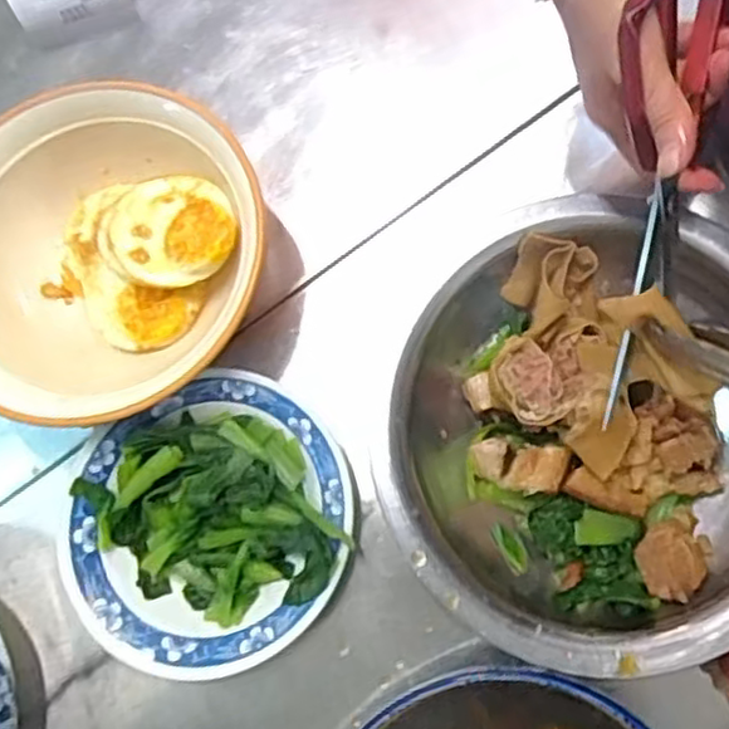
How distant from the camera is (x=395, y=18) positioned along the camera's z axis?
597 mm

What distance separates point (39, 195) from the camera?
0.57 m

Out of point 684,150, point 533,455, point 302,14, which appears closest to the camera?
point 684,150

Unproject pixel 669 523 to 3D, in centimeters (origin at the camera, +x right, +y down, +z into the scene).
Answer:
(18.6, 9.6, 49.4)

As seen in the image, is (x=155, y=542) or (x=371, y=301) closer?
(x=155, y=542)

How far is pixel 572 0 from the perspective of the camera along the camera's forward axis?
1.198 ft

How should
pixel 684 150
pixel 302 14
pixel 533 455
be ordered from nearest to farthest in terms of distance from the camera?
pixel 684 150 < pixel 533 455 < pixel 302 14

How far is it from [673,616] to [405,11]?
451 mm

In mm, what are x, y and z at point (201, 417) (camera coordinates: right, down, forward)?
(-96, 30, 526)

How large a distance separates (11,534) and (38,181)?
9.00 inches

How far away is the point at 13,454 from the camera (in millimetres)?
594

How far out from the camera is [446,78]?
617 millimetres

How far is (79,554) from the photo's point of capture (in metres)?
0.52

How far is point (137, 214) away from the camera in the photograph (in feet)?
1.76

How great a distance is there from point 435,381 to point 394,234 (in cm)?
15.7

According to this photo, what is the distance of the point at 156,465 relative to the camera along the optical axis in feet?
1.72

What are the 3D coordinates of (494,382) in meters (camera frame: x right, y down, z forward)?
(0.078, 0.010, 0.486)

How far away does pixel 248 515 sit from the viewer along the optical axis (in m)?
0.51

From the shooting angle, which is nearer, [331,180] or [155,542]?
[155,542]

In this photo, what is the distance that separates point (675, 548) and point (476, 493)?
121mm

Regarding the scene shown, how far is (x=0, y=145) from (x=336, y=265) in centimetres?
24.0

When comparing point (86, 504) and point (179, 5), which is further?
point (179, 5)

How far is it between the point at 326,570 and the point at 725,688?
0.24 metres
